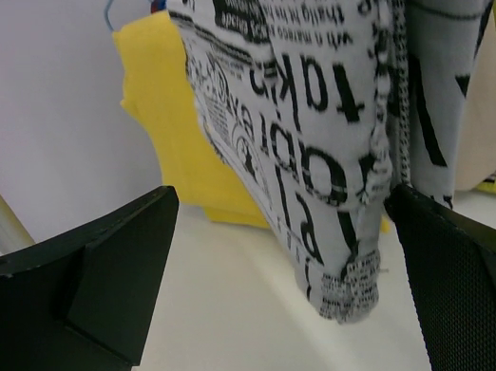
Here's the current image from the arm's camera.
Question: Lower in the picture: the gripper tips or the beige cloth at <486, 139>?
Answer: the gripper tips

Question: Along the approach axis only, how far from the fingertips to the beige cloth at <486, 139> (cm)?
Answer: 17.1 cm

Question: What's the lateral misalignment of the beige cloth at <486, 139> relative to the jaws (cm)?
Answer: right 21.0 cm

